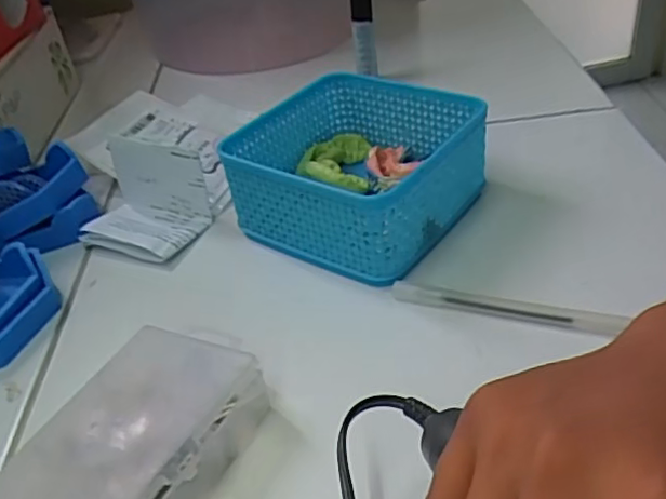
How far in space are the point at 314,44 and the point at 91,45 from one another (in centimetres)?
24.3

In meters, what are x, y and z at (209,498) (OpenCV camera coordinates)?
(-0.054, 0.109, 0.291)

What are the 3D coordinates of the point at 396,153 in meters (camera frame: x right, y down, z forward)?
(0.044, -0.066, 0.459)

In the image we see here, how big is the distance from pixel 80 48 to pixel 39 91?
162mm

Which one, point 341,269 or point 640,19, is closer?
point 341,269

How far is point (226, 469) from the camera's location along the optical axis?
0.300m

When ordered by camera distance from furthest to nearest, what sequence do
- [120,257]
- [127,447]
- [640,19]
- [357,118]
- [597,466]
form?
[640,19] > [357,118] > [120,257] > [127,447] > [597,466]

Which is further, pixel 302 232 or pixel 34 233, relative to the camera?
pixel 34 233

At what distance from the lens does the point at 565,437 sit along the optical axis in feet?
0.543

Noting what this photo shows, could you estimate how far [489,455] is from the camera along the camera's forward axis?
0.608ft

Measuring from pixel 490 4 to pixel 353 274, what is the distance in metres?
0.635

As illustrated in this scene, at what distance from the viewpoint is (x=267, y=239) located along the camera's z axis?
0.423 metres

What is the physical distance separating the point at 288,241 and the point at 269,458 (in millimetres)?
147

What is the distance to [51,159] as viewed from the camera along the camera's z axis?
47.6 centimetres

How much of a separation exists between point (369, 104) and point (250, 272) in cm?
15.2

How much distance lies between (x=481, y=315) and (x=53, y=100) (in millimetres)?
443

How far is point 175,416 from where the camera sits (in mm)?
284

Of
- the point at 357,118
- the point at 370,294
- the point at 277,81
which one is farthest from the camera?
the point at 277,81

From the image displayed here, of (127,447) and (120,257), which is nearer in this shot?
(127,447)

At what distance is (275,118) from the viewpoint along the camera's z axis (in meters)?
0.444

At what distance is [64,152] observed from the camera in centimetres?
47.2

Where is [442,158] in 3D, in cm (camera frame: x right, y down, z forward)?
(6.3, -5.2, 37.6)

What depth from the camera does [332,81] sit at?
18.71 inches
